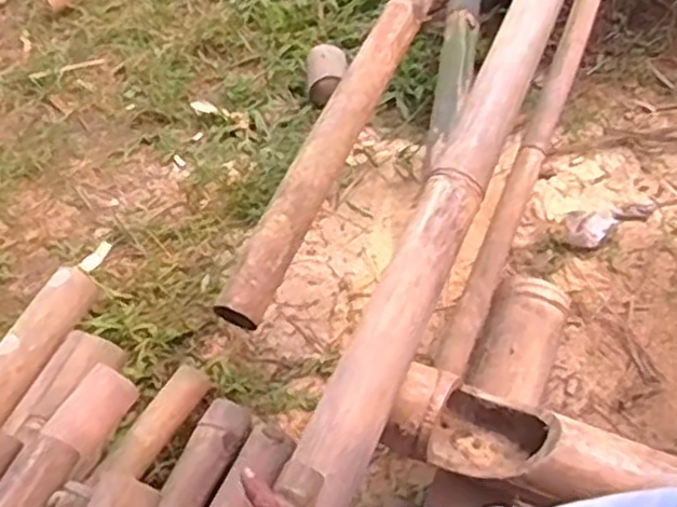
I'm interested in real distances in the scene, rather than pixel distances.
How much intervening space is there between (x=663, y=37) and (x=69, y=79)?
3.458ft

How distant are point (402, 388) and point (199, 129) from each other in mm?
706

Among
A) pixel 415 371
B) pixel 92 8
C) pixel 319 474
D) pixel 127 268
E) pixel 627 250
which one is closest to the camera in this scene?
pixel 319 474

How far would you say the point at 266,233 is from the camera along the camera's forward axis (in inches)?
34.40

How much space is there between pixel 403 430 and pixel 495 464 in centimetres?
11.1

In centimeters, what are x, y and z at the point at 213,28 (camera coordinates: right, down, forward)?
(-23.3, -42.5, 142.5)

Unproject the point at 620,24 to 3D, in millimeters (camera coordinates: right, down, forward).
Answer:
(490, -399, 1246)

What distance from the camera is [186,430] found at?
36.88 inches

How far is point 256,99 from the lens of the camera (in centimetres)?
128.3

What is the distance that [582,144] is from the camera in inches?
43.16

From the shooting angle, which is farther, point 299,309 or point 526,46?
point 299,309

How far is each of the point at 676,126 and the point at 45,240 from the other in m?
0.963

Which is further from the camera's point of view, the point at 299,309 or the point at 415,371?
the point at 299,309

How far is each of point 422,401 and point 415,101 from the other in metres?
0.645

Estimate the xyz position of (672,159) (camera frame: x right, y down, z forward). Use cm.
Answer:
(48.8, -13.8, 104.7)

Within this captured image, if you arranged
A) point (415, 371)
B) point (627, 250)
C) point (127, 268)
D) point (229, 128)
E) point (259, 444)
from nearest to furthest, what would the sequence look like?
point (415, 371)
point (259, 444)
point (627, 250)
point (127, 268)
point (229, 128)

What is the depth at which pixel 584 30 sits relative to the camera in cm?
103.1

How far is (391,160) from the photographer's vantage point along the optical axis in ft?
3.714

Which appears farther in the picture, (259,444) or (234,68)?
(234,68)

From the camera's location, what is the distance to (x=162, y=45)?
4.665 ft

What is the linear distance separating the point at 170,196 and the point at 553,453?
2.317 feet

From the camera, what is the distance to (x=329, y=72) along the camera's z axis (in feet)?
4.040

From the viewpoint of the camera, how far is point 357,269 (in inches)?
40.65
